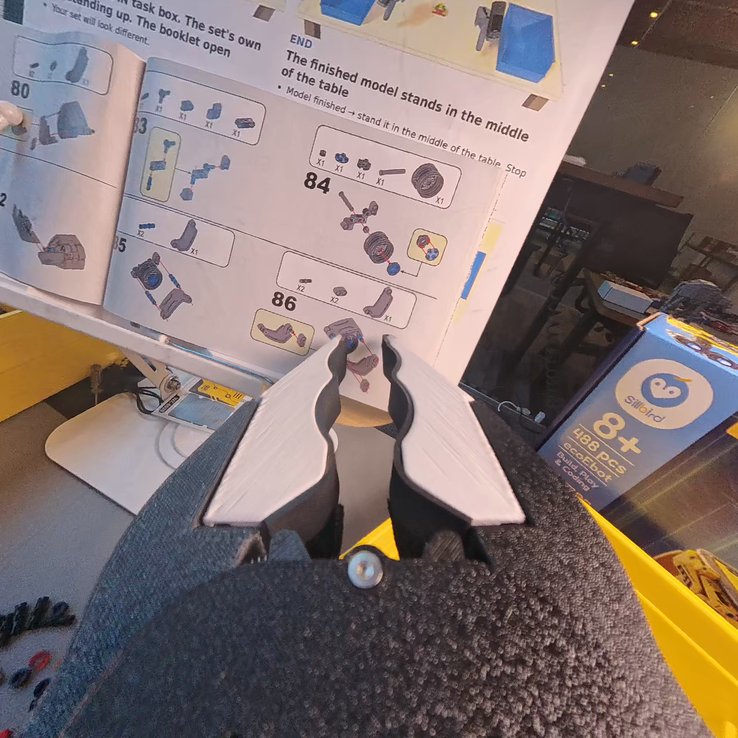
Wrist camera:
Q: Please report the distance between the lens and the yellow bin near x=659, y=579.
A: 20.2 cm
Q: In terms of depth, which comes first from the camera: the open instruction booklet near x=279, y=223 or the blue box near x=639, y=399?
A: the open instruction booklet
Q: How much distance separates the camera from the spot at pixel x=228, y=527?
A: 6.2 cm
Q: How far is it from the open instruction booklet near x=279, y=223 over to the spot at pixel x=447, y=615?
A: 16.3 cm
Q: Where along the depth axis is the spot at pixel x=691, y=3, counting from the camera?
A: 252.2 cm
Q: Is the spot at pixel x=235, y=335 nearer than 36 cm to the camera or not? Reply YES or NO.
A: YES
